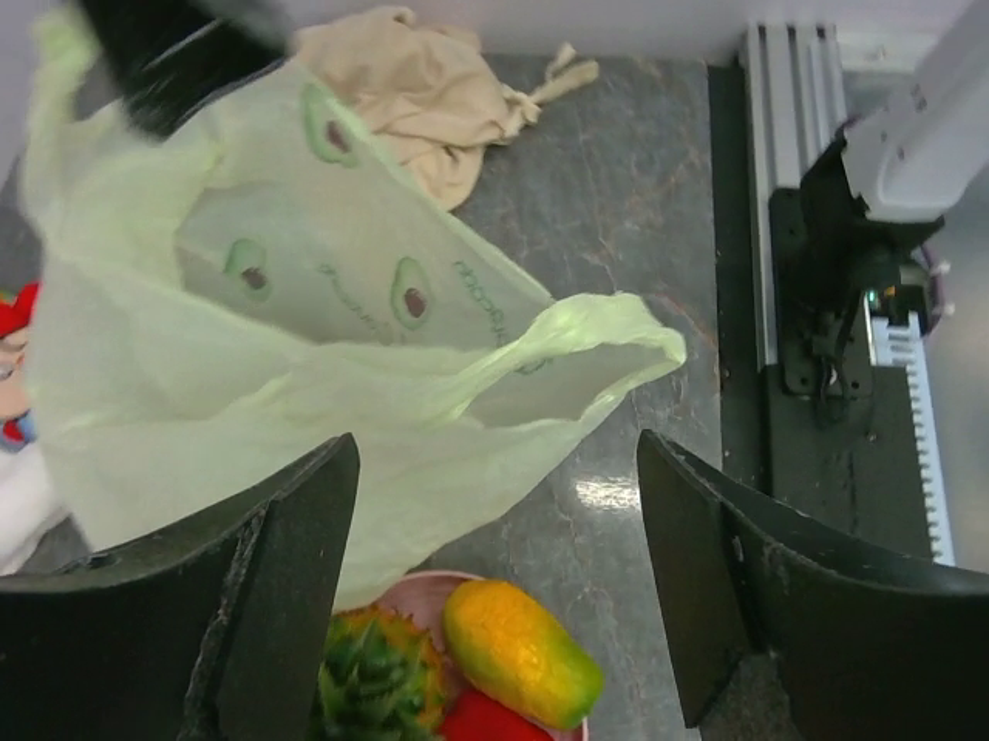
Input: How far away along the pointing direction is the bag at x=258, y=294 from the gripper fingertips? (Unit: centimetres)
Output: About 28.1 cm.
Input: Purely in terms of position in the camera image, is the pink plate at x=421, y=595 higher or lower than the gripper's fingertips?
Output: Lower.
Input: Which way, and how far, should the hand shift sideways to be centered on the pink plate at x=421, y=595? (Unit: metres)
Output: 0.057 m to the left.
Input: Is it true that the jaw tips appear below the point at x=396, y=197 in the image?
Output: Yes.
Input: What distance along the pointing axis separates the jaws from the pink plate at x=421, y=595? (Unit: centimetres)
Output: About 7.1 cm.
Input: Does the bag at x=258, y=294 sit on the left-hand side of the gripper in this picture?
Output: Yes.
